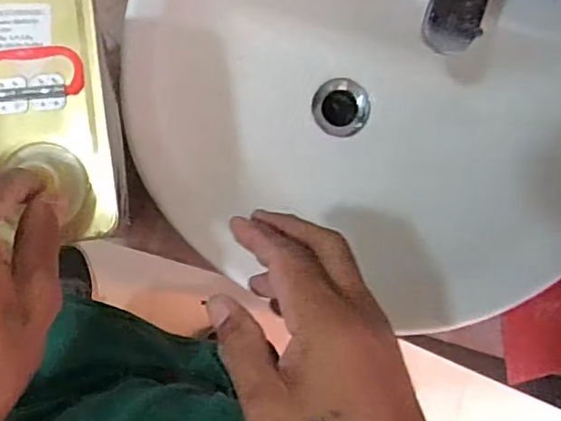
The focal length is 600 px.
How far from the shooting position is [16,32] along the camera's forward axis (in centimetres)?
33.7

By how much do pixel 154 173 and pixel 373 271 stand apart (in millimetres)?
256

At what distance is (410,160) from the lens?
2.205ft

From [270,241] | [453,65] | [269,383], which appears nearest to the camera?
[269,383]

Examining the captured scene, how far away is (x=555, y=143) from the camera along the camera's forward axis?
616 millimetres

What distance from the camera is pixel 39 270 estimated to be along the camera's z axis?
0.26 metres

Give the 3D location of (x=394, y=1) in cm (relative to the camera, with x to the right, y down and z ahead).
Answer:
(11.2, -21.6, 64.9)

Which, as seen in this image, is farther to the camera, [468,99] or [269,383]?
[468,99]

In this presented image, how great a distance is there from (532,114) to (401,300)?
0.698ft

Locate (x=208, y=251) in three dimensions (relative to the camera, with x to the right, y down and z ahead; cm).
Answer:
(-6.4, 3.4, 50.9)

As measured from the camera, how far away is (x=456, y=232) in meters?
0.65

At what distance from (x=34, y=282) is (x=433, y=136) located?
0.50 m

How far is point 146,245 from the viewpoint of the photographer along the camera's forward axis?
1.984 ft

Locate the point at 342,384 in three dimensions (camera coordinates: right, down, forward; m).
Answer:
(0.025, 0.078, 0.286)

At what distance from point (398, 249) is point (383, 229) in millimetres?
26

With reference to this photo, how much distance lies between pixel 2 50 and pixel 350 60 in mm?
427

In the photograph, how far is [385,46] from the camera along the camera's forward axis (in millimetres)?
663

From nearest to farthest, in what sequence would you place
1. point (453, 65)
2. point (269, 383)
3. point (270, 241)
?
1. point (269, 383)
2. point (270, 241)
3. point (453, 65)

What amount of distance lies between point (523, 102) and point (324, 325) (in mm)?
415

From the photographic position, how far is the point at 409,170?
2.208ft

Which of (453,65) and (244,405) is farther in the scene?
(453,65)

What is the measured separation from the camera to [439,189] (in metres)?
0.66

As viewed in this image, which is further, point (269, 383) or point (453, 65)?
point (453, 65)
